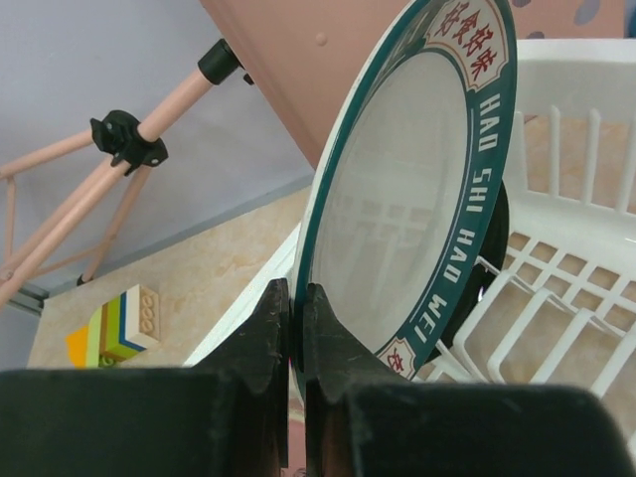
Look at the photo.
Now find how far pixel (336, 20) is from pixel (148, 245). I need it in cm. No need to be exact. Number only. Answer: 39
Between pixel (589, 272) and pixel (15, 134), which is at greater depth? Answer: pixel (15, 134)
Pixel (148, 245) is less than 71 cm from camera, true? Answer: Yes
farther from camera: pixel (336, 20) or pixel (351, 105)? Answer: pixel (336, 20)
